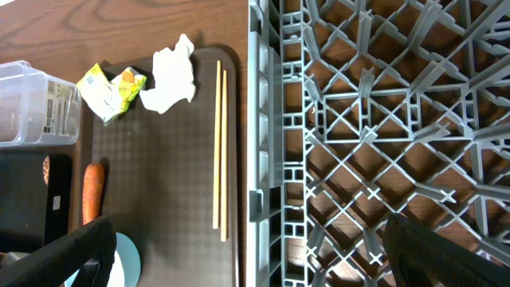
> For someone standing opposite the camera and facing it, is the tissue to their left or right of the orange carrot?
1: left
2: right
1
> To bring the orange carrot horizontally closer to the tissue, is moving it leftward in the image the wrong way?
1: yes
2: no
1
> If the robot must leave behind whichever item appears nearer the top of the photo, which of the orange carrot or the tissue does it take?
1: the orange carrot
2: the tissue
1
